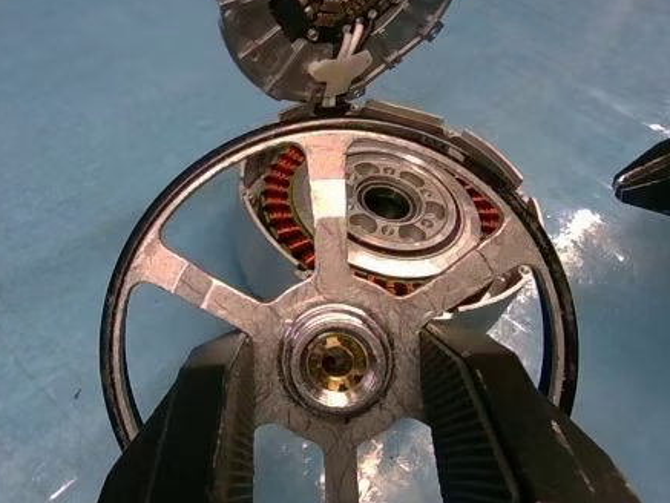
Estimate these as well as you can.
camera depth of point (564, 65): 12.4 in
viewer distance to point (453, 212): 6.6 in
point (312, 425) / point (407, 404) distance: 0.6 in
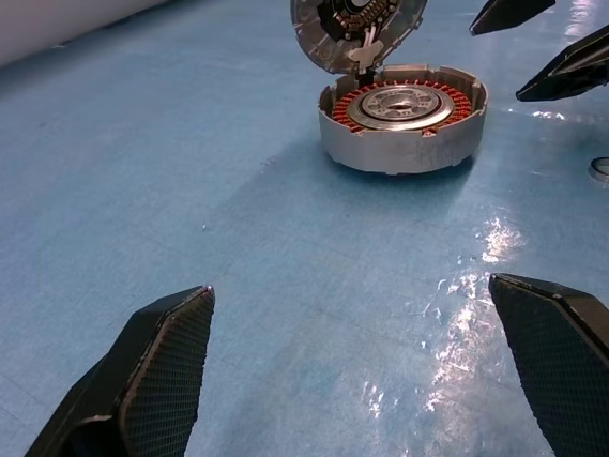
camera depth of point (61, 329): 7.7 in
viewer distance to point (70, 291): 8.4 in
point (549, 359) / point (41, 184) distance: 12.6 in
